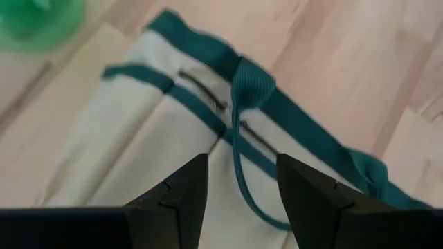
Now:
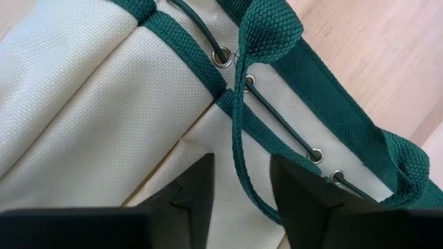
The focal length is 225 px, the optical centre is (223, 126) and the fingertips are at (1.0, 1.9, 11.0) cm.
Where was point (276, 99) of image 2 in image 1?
[265, 131]
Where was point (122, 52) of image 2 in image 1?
[155, 112]
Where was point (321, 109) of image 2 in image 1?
[300, 136]
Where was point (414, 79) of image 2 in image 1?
[363, 108]
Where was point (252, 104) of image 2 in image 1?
[247, 137]
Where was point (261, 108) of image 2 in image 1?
[254, 139]
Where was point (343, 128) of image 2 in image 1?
[318, 149]
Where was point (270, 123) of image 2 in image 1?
[262, 149]
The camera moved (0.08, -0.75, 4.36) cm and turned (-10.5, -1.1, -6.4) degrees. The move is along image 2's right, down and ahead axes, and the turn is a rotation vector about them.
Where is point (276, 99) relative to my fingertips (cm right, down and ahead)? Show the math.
In image 1: (265, 131)
Lens distortion: small
Corrected for the turn = (265, 131) rotated by (10.5, 1.1, 6.4) degrees = (271, 94)
Shift in x = 271 − 276 = -5 px, too small to triangulate
Depth by eye ≈ 13.5 cm
Right of the camera = (x − centre x) × depth ÷ focal length = (276 − 223) × 13.5 ÷ 225 = 3.2 cm
Down from the camera = (y − centre y) × depth ÷ focal length = (99 − 126) × 13.5 ÷ 225 = -1.6 cm
Offset = (right, down, depth) − fingertips = (3.2, -1.6, 13.5) − (1.0, 1.9, 11.0) = (2.2, -3.5, 2.5) cm
Between the fingers? no
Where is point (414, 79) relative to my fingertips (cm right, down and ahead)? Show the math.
In image 1: (363, 108)
Lens distortion: small
Corrected for the turn = (363, 108) rotated by (10.5, 1.1, 6.4) degrees = (376, 82)
Shift in x = 376 − 414 = -38 px
Pixels from centre = 376 − 223 = 153 px
Depth = (focal length × move right − pixels from centre × move ahead) ÷ shift = (225 × 0.08 − 153 × 4.36) ÷ (-38) = (18 − 667.08) ÷ (-38) = -649.08 ÷ (-38) = 17.1 cm
Right of the camera ≈ 14.7 cm
Down from the camera ≈ -3.6 cm
Offset = (right, down, depth) − fingertips = (14.7, -3.6, 17.1) − (1.0, 1.9, 11.0) = (13.7, -5.5, 6.1) cm
Between the fingers? no
